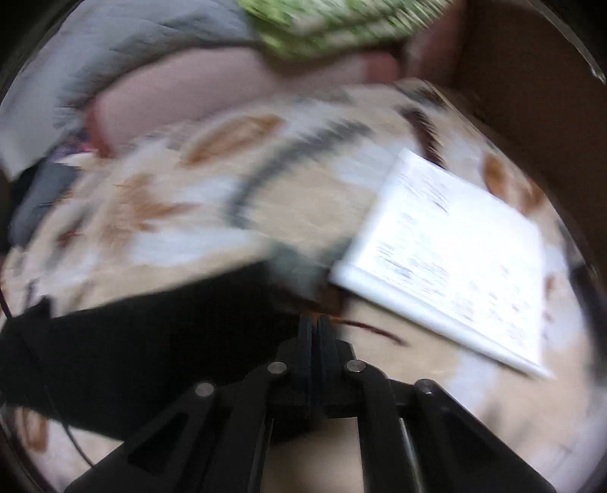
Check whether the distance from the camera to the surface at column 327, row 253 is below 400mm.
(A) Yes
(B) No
(A) Yes
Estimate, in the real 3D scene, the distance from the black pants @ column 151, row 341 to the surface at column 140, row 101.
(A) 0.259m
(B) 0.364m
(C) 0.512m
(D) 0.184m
(C) 0.512m
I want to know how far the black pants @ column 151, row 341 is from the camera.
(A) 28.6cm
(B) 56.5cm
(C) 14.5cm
(C) 14.5cm
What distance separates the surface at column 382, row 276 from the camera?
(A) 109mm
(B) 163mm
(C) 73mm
(B) 163mm
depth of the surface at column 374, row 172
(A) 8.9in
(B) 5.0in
(A) 8.9in
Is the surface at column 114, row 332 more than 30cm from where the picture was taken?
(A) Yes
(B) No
(B) No
